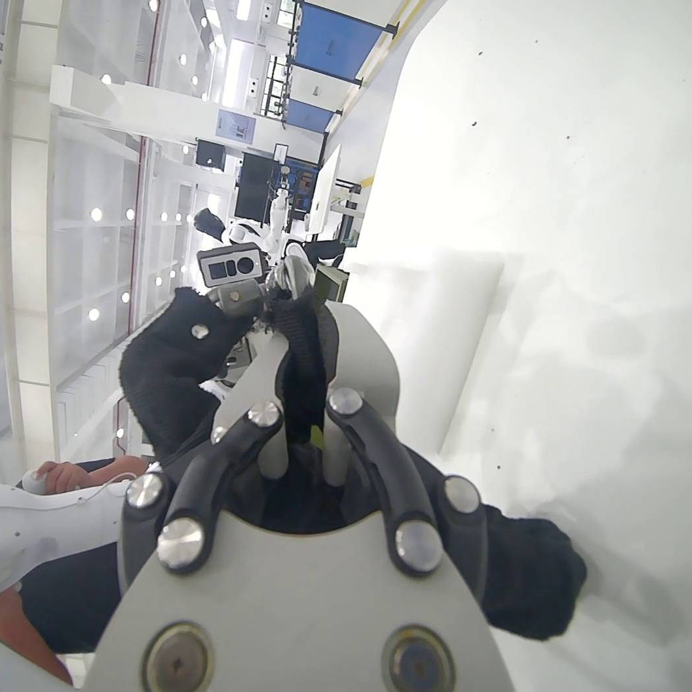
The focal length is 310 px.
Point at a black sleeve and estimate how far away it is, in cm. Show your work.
Location: (164, 366)
Opposite edges: (149, 439), (204, 296)
Apparent size = sqrt((204 - 149)^2 + (439 - 296)^2) = 153 px
Physical size ≈ 5.4 cm
Distance = focal length * physical size / apparent size = 310 * 5.4 / 153 = 10.9 cm
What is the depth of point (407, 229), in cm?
37.4
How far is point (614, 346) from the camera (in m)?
0.14
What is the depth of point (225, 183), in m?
5.70
